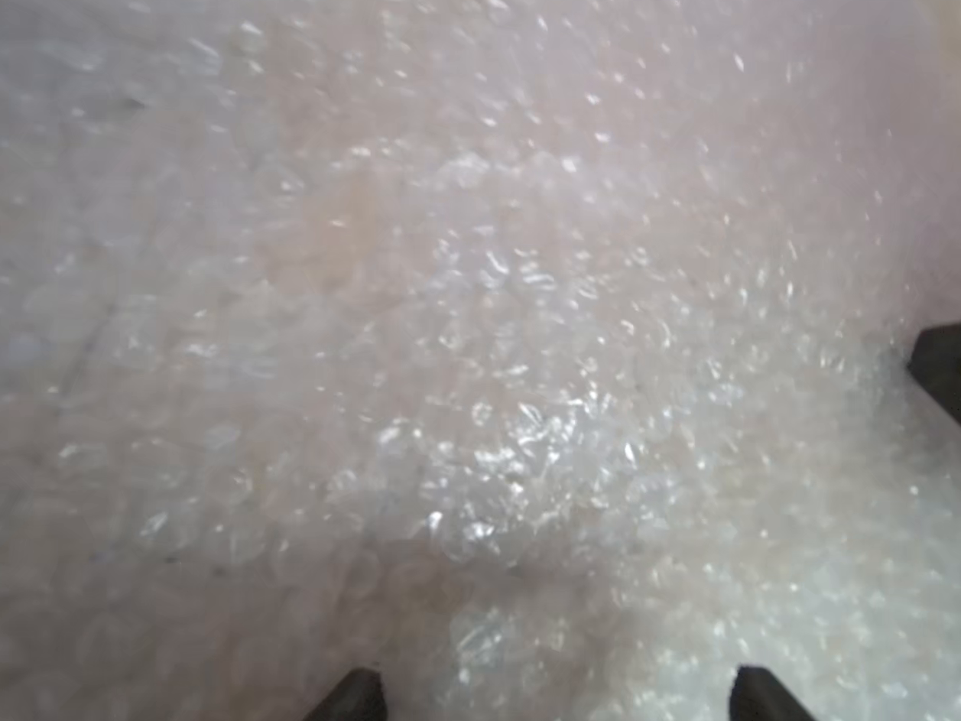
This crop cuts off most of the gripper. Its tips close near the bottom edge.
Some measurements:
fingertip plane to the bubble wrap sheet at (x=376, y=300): 45mm.
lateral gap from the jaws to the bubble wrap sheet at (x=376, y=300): 38mm left.
